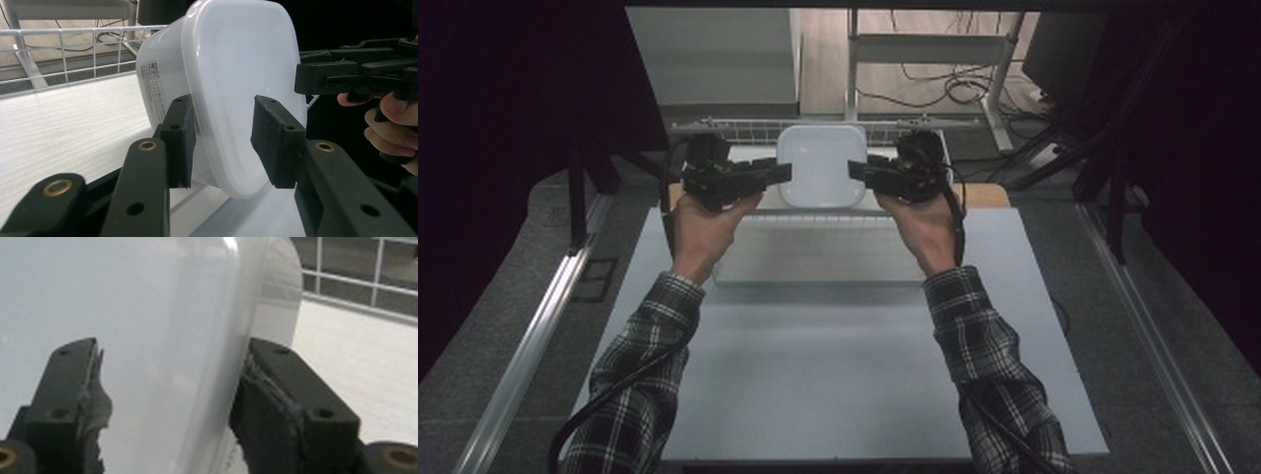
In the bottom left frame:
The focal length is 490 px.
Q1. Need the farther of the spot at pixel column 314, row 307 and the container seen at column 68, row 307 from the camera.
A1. The spot at pixel column 314, row 307

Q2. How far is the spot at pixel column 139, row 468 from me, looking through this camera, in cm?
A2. 12.7 centimetres

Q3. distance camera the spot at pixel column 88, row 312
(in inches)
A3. 5.3 inches

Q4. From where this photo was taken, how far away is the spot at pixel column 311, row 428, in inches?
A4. 3.1 inches

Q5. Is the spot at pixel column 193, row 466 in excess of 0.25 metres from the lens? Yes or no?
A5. No

